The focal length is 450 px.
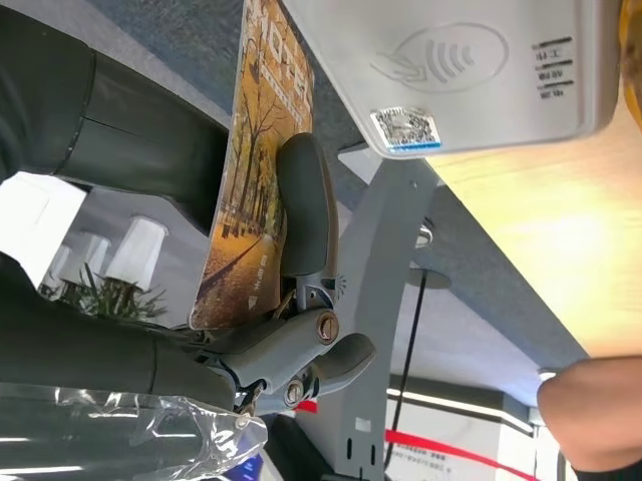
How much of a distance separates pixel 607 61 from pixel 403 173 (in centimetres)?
134.1

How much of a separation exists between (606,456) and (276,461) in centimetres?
70.2

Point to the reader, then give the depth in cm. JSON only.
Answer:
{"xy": [458, 70], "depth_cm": 14.5}

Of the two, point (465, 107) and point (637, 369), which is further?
point (637, 369)

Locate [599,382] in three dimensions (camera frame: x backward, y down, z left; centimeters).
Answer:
(-46.6, 14.1, -27.4)

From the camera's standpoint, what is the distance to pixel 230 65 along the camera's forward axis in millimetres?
1316

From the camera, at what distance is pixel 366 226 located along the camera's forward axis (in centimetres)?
137.7

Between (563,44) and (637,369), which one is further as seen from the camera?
(637,369)

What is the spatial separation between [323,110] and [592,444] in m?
1.17

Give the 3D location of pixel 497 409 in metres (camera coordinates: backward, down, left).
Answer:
(-4.988, 1.825, -1.885)

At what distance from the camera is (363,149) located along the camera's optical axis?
152.0 centimetres

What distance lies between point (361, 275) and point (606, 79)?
1.16 metres

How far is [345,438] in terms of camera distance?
1101 mm

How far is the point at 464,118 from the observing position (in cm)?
16.4

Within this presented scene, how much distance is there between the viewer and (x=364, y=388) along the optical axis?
47.01 inches

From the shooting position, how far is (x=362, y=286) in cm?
128.0

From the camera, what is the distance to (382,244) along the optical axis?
1360mm

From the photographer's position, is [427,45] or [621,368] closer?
[427,45]
